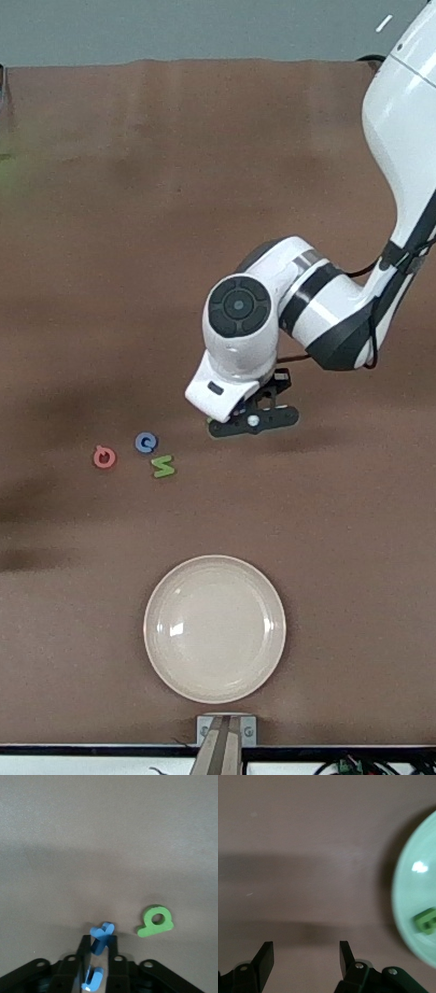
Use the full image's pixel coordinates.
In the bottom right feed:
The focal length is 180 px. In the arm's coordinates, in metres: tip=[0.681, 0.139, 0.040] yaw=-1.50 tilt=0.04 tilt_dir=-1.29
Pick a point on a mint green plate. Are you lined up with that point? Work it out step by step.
Mint green plate: at (430, 879)
Where the gripper would land: (306, 932)
Offset right in the picture ≈ 0.143 m
Offset up in the picture ≈ 0.060 m
Picture right, in the arm's axes = (cos(yaw), sin(yaw)) = (cos(-1.50), sin(-1.50)) = (0.071, -0.997)
Picture up, in the arm's axes = (-sin(yaw), cos(yaw)) = (0.997, 0.071)
Move = offset right × picture right + offset up × picture up = 0.143 × (0.071, -0.997) + 0.060 × (0.997, 0.071) = (0.070, -0.138) m
Goal = tip + move = (0.681, 0.139) + (0.070, -0.138) = (0.751, 0.001) m
Length of the move = √(0.070² + (-0.138)²) = 0.155 m
Lined up (within 0.02 m)? 0.155 ≥ 0.02, so no
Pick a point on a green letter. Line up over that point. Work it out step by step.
Green letter: at (428, 920)
Where the gripper would land: (306, 932)
Offset right in the picture ≈ 0.140 m
Offset up in the picture ≈ 0.013 m
Picture right, in the arm's axes = (cos(yaw), sin(yaw)) = (cos(-1.50), sin(-1.50)) = (0.071, -0.997)
Picture up, in the arm's axes = (-sin(yaw), cos(yaw)) = (0.997, 0.071)
Move = offset right × picture right + offset up × picture up = 0.140 × (0.071, -0.997) + 0.013 × (0.997, 0.071) = (0.023, -0.139) m
Goal = tip + move = (0.681, 0.139) + (0.023, -0.139) = (0.704, 0.000) m
Length of the move = √(0.023² + (-0.139)²) = 0.141 m
Lined up before moving (within 0.02 m)? 0.141 ≥ 0.02, so no
